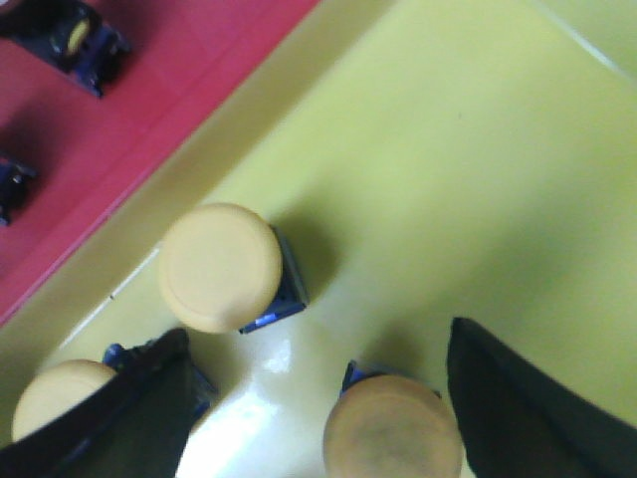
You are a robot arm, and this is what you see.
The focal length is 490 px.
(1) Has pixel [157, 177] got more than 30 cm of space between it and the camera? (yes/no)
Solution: No
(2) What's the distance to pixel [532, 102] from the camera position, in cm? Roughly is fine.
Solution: 22 cm
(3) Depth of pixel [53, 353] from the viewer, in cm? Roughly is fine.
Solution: 23 cm
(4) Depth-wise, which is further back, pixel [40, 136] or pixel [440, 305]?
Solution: Pixel [40, 136]
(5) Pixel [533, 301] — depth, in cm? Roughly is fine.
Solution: 20 cm
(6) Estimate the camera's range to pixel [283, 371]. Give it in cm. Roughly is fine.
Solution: 21 cm
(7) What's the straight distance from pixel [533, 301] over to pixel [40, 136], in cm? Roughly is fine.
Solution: 24 cm
